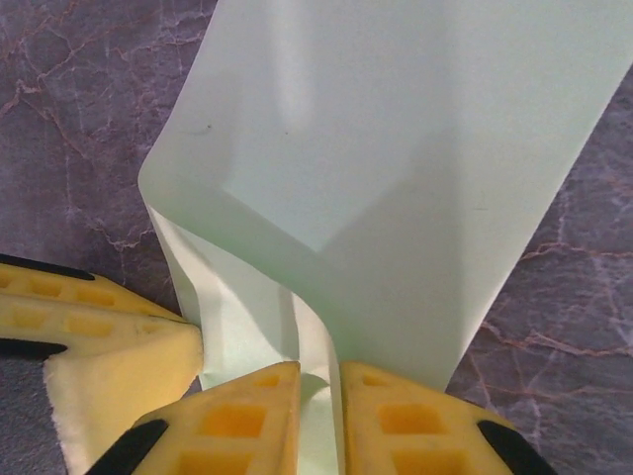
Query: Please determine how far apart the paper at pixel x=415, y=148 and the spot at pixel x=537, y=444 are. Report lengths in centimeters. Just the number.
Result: 6.8
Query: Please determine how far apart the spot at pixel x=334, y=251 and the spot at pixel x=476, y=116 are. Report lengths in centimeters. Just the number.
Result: 4.4
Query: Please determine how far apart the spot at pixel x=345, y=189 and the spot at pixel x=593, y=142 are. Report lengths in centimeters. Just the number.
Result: 5.2
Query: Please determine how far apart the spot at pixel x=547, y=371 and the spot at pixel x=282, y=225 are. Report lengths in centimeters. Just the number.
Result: 6.8
